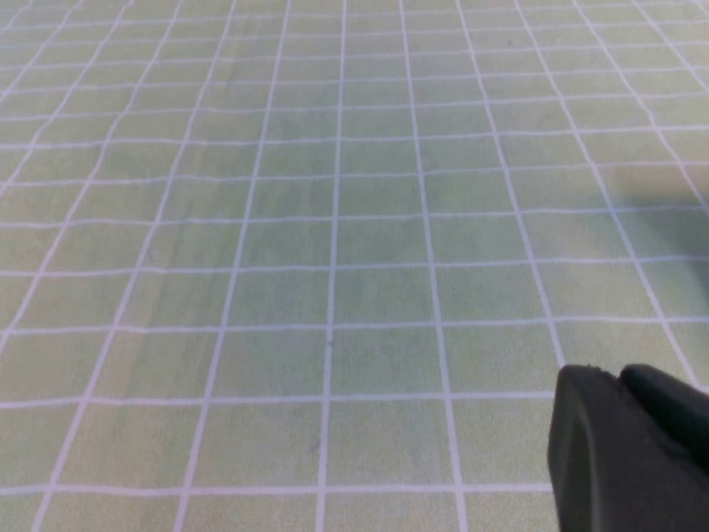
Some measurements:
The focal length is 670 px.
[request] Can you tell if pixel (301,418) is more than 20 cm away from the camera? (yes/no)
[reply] Yes
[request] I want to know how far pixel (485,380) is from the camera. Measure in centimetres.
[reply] The depth is 26.0 cm.
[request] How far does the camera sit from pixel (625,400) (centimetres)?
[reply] Around 9.7 cm.
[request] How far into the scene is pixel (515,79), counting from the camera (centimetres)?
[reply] Somewhere near 42.3 cm.
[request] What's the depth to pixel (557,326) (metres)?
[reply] Estimated at 0.277 m.
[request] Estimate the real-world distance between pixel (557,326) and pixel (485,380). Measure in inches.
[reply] roughly 1.7 in
